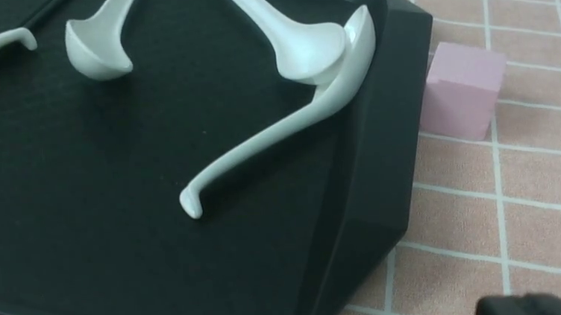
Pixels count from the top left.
- Is the spot at pixel (458, 156) set back farther from the camera than the spot at pixel (475, 1)?
= No
- What is the distance between the camera and the spot at pixel (335, 138) in inches? A rough figure will do. Digits only.
= 14
- Please tell me the depth of the spot at pixel (212, 258) as seen from the camera. (Unit: inches) A rough figure will do. Digits only.
= 12
- Need the closer of the spot at pixel (510, 222) and the spot at pixel (277, 308) to the camera.
= spot at pixel (277, 308)
- Distance of the spot at pixel (211, 289) from camera < 30 in?
= Yes
- Estimate, in the real 3D scene, the distance from the spot at pixel (475, 1) to the spot at pixel (277, 308). (Unit: inches) A rough figure will do. Digits only.
= 12
- Distance from the spot at pixel (510, 222) to the spot at pixel (212, 258) in inches? A rough figure will do. Digits only.
= 6
